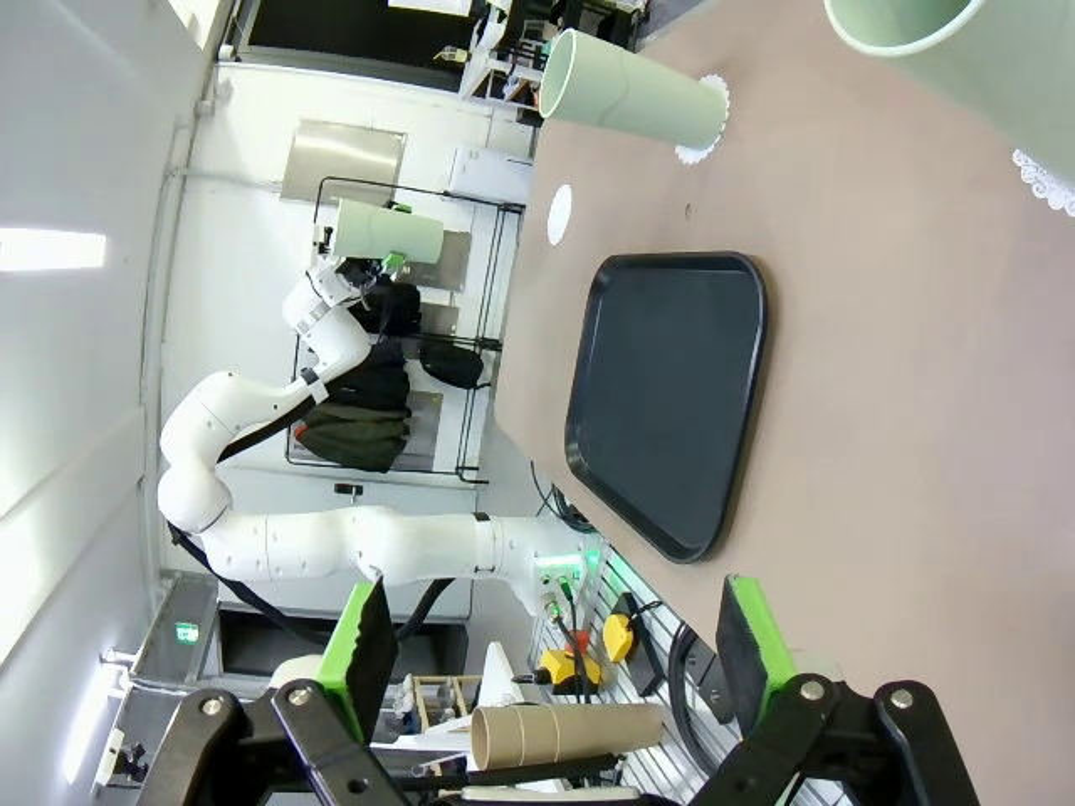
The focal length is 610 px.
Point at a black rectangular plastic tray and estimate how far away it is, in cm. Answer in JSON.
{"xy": [674, 328], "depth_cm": 56.6}
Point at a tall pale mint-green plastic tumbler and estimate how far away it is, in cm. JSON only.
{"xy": [598, 84], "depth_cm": 45.2}
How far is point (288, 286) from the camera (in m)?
3.980
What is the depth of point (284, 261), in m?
3.931
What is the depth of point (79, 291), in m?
2.546
